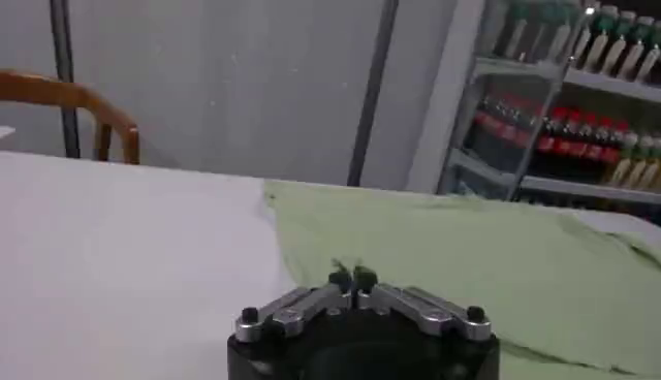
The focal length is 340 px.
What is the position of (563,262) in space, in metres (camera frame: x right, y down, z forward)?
(0.319, 0.094, 0.466)

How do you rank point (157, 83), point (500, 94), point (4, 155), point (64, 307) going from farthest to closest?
point (157, 83) → point (500, 94) → point (4, 155) → point (64, 307)

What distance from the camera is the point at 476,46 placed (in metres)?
1.328

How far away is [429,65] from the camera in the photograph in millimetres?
1581

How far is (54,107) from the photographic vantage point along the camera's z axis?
134.7 cm

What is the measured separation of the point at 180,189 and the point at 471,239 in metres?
0.406

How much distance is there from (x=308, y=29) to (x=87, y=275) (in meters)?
1.381

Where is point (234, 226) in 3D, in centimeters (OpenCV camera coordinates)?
(-11.1, 3.7, 39.1)

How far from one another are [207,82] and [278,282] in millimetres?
1329

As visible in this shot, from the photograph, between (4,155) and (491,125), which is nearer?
(4,155)

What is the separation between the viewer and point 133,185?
43.6 cm

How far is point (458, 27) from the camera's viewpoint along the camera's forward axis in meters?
1.457

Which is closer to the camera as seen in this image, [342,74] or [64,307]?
[64,307]

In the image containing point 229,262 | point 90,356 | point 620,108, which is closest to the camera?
point 90,356

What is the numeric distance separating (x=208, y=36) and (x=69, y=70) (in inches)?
21.12

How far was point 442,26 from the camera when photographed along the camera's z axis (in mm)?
1520

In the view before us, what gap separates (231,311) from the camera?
0.896 ft

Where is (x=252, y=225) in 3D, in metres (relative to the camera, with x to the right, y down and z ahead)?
(-0.093, 0.037, 0.401)

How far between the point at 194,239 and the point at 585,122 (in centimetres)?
131.6

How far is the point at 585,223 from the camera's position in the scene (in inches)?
25.15

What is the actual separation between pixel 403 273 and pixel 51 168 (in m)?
0.458

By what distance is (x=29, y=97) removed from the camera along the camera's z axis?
40.17 inches

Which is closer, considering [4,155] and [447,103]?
[4,155]
